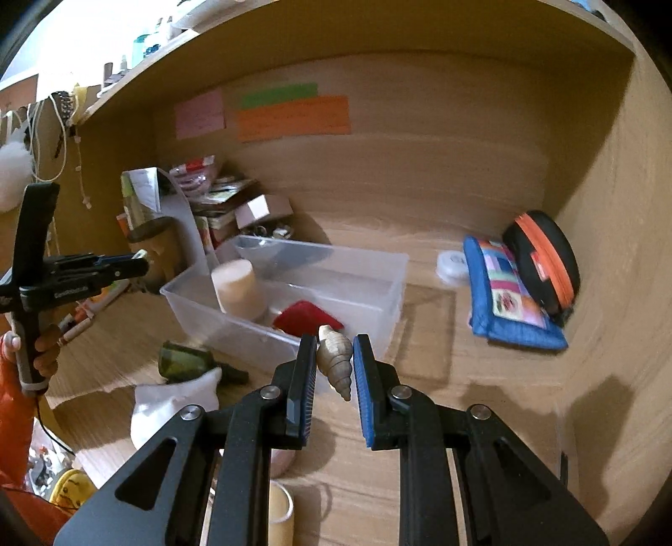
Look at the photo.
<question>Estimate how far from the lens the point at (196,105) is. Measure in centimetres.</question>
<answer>37.9 cm</answer>
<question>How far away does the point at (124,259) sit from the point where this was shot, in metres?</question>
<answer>0.197 m</answer>
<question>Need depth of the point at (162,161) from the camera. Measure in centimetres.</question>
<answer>47.3 cm</answer>
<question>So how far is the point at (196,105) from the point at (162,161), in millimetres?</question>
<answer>175 mm</answer>
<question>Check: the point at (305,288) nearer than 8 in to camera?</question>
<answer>No</answer>
